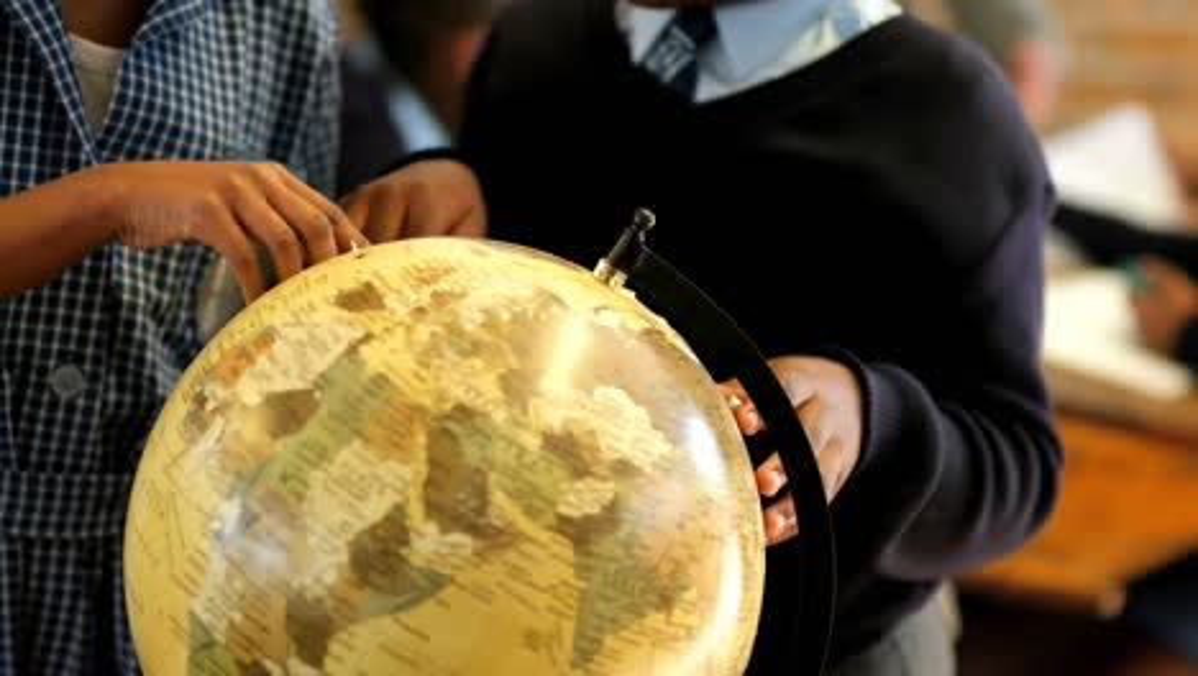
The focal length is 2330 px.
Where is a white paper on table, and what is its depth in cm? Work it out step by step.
Pixel: (1119, 167)
Opposite edges: (1053, 134), (1186, 206)
Size in pixels = √((1186 - 1053)² + (206 - 134)²) = 151 px
Real size ≈ 17.9 cm
Depth = focal length × real size / size in pixels = 2330 × 17.9 / 151 = 276.2 cm
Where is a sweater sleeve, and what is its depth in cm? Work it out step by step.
Pixel: (961, 434)
Opposite edges: (910, 577), (1048, 188)
Size in pixels = √((1048 - 910)² + (577 - 188)²) = 413 px
Real size ≈ 25.5 cm
Depth = focal length × real size / size in pixels = 2330 × 25.5 / 413 = 143.9 cm
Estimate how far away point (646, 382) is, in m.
1.247
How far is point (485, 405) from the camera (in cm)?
122.2
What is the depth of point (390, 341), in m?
1.234
